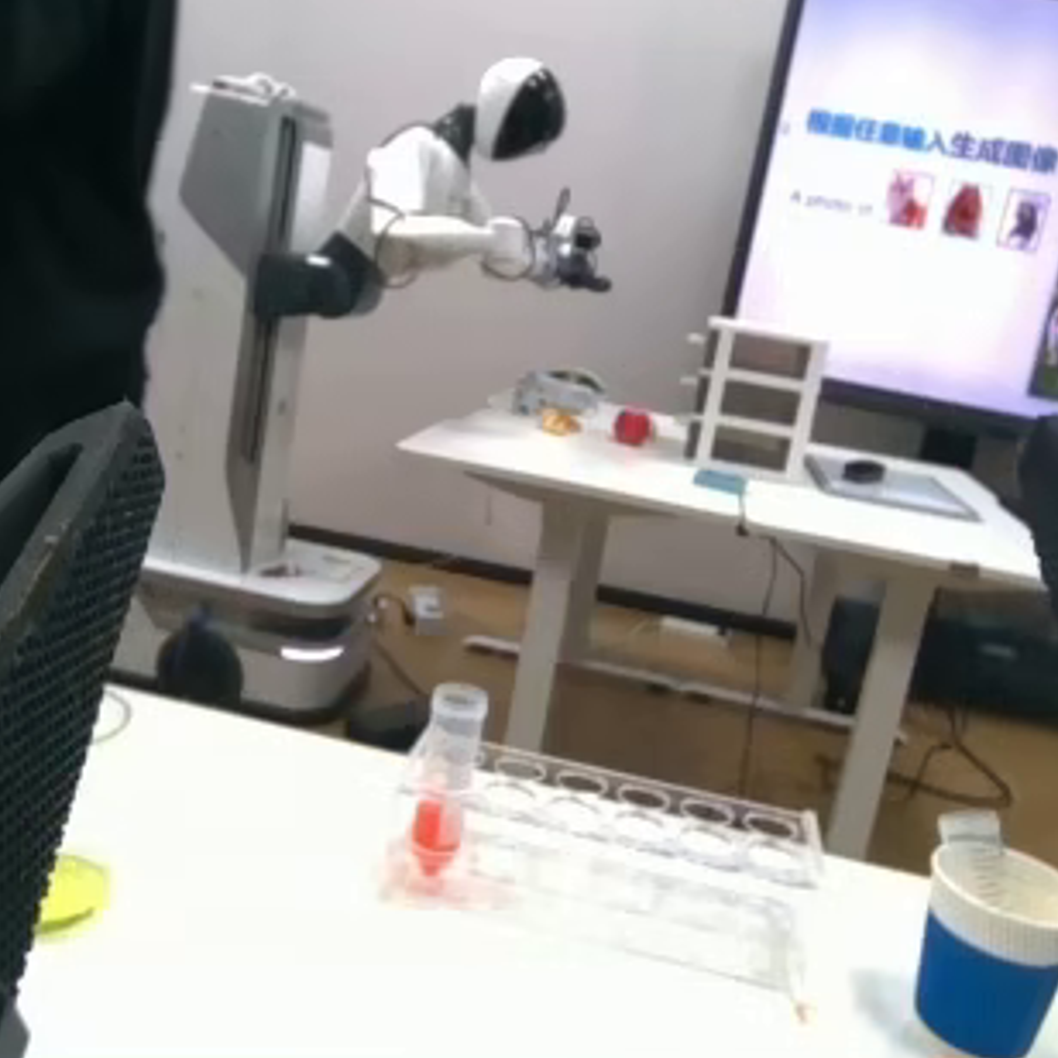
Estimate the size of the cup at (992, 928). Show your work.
Actual size ≈ 10.5 cm
Edge pixels: (942, 1035), (1028, 855)
Size in the image = √((1028 − 942)² + (1035 − 855)²) = 199 px
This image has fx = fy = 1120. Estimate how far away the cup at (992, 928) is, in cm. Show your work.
Depth = focal length × actual size ÷ size in the image = 1120 × 10.5 ÷ 199 = 59.1 cm
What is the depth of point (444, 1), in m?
3.44
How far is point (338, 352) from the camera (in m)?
3.76
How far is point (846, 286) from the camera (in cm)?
304.2
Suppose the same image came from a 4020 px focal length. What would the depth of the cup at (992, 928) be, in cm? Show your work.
Depth = focal length × actual size ÷ size in the image = 4020 × 10.5 ÷ 199 = 212.1 cm
